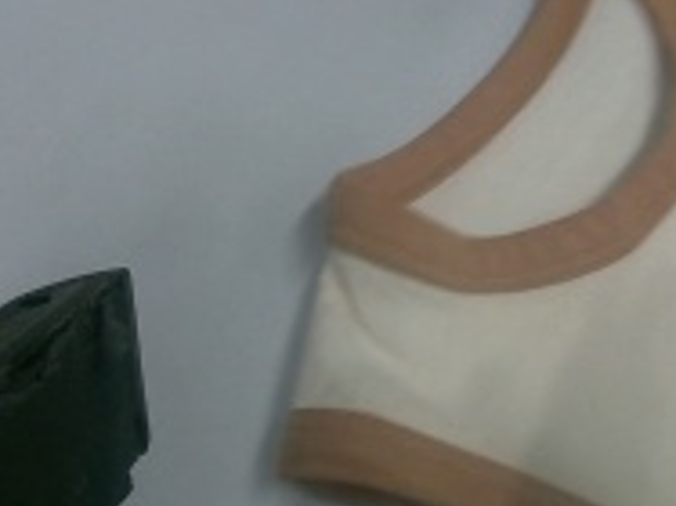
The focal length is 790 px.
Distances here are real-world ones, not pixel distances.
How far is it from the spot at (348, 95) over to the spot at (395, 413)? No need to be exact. 3 inches
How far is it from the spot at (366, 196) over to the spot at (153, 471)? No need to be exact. 3 inches
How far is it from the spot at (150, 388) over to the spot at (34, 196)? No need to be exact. 2 inches
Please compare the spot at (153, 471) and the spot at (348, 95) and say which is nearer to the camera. The spot at (153, 471)
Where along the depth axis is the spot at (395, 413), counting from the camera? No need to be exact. 6 inches
